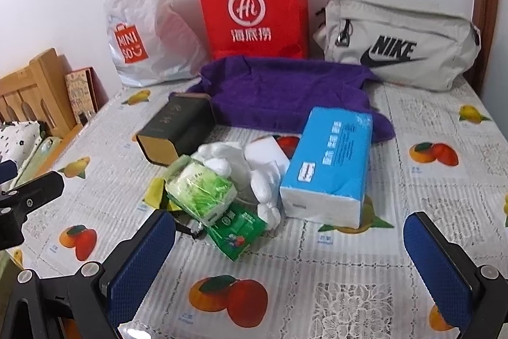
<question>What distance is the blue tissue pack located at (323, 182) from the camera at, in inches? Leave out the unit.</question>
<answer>10.9</answer>
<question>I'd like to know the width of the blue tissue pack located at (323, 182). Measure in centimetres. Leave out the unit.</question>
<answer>8.6</answer>
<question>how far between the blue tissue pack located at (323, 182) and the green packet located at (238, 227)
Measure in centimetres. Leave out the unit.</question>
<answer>10.4</answer>
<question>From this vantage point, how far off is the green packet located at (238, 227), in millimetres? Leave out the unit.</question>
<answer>276</answer>
